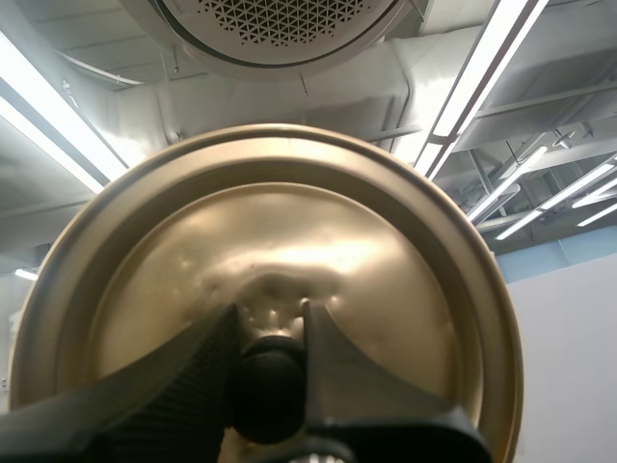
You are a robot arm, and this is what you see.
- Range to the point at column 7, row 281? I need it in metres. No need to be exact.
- About 3.20 m
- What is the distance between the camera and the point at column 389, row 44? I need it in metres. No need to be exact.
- About 2.10 m
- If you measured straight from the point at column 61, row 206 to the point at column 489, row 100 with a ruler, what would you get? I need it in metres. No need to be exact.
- About 2.74 m
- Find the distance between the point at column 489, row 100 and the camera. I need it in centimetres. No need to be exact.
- About 239 cm
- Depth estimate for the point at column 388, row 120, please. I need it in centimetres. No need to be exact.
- About 226 cm
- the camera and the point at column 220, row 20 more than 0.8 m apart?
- Yes
